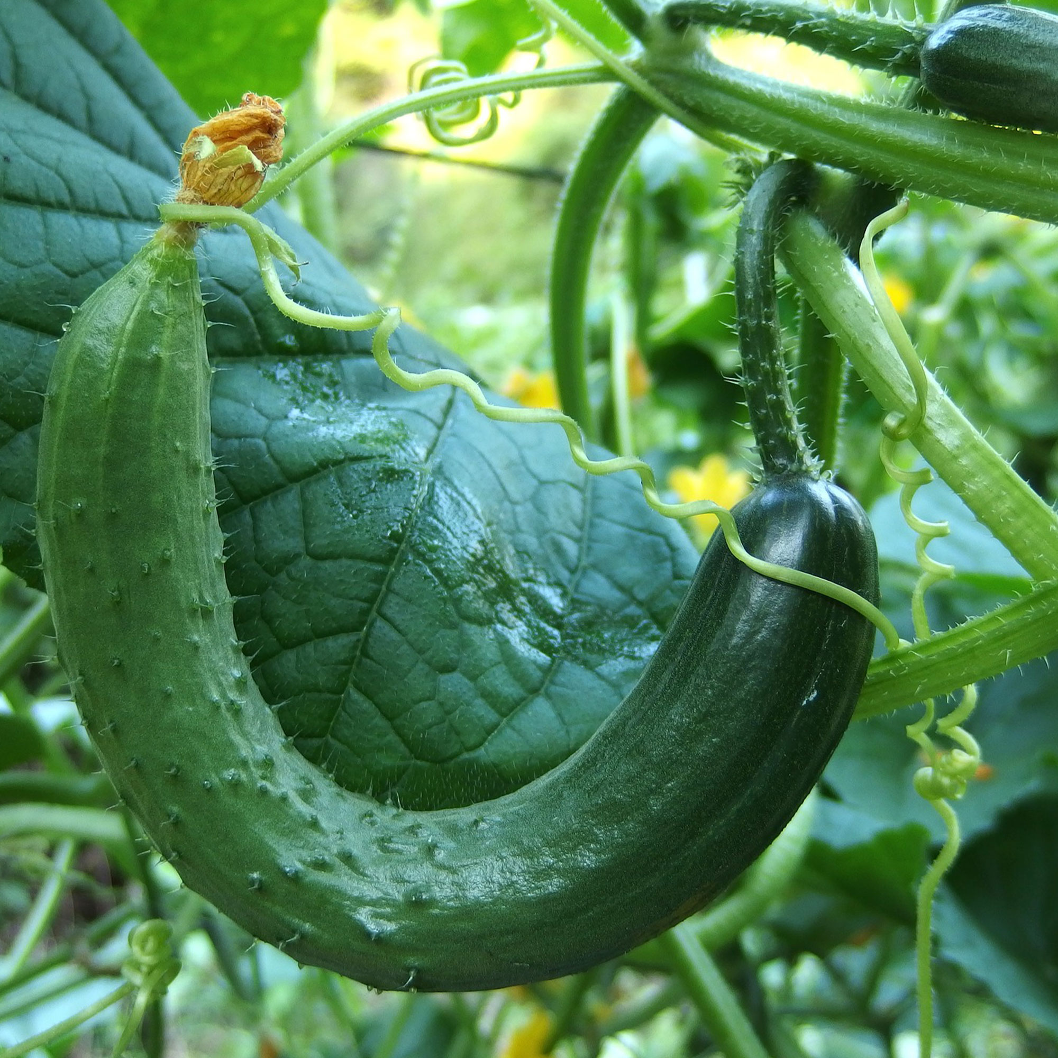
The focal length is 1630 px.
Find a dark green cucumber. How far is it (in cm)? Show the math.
Position in the image: (362, 850)
Edge pixels: (44, 558), (768, 838)
Size in pixels = √((768 - 44)² + (838 - 558)²) = 776 px
True size ≈ 14.8 cm
Distance from the camera = focal length × true size / size in pixels = 1630 × 14.8 / 776 = 31.1 cm
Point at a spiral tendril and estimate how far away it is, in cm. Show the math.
Position in the image: (468, 107)
Edge pixels: (424, 120), (553, 35)
Size in pixels = √((553 - 424)² + (120 - 35)²) = 154 px
True size ≈ 3.8 cm
Distance from the camera = focal length × true size / size in pixels = 1630 × 3.8 / 154 = 40.2 cm
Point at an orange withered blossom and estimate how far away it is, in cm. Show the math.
Position in the image: (231, 152)
Edge pixels: (187, 201), (277, 102)
Size in pixels = √((277 - 187)² + (201 - 102)²) = 134 px
True size ≈ 2.6 cm
Distance from the camera = focal length × true size / size in pixels = 1630 × 2.6 / 134 = 31.6 cm
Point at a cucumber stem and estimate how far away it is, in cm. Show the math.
Position in the image: (584, 235)
Edge pixels: (562, 406), (622, 85)
Size in pixels = √((622 - 562)² + (406 - 85)²) = 327 px
True size ≈ 8.2 cm
Distance from the camera = focal length × true size / size in pixels = 1630 × 8.2 / 327 = 40.9 cm
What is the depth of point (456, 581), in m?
0.365
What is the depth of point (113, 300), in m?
0.312
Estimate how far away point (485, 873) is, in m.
0.313
